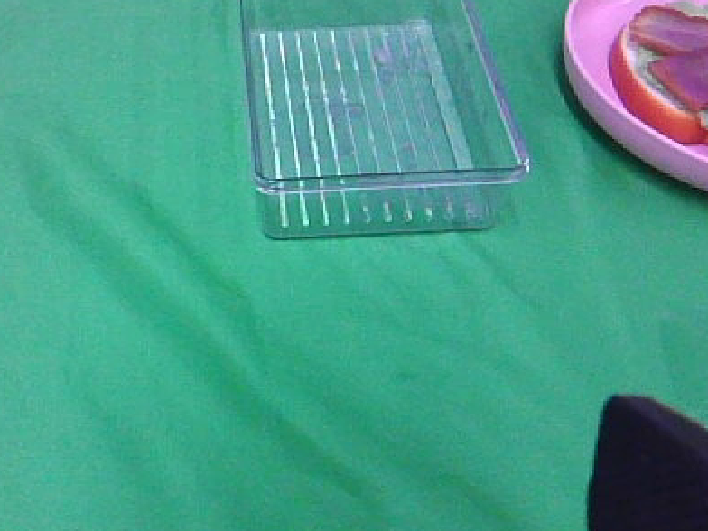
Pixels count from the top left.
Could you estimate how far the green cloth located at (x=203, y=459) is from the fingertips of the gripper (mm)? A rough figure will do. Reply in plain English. Distance from the claw tips to the green cloth is estimated at 272 millimetres.
